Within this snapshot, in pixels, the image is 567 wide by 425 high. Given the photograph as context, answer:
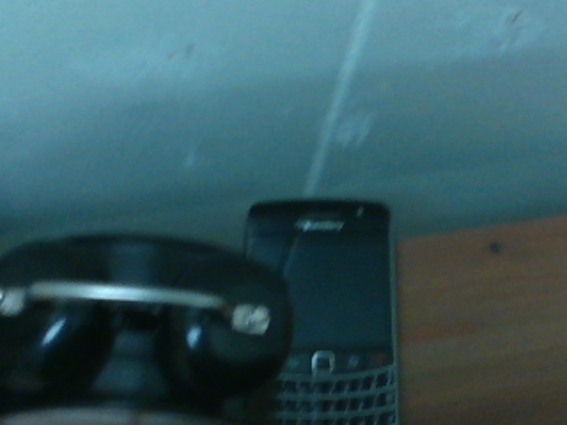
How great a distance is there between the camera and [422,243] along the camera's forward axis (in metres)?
0.441

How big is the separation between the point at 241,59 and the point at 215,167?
91 millimetres

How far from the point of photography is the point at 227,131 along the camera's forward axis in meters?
0.375

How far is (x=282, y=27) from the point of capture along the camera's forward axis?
308mm

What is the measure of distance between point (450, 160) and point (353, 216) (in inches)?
2.22

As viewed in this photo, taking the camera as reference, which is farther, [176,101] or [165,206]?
[165,206]

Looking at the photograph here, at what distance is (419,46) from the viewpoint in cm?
33.5

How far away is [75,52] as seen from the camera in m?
0.301

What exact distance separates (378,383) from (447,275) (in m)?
0.058

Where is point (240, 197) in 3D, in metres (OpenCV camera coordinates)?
(-0.018, -0.006, 0.448)

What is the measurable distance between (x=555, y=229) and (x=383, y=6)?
0.588ft

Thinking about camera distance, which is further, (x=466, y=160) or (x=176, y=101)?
(x=466, y=160)

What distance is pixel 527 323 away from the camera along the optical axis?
0.437 metres

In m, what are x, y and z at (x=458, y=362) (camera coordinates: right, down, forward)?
(0.071, 0.061, 0.431)

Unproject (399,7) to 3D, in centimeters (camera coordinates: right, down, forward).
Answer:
(3.3, -5.8, 30.8)

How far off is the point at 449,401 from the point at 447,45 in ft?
0.516

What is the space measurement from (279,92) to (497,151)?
0.443 feet

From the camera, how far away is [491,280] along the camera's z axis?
44.0 centimetres

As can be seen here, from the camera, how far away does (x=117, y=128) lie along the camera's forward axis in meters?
0.357

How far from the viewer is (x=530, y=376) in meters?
0.432
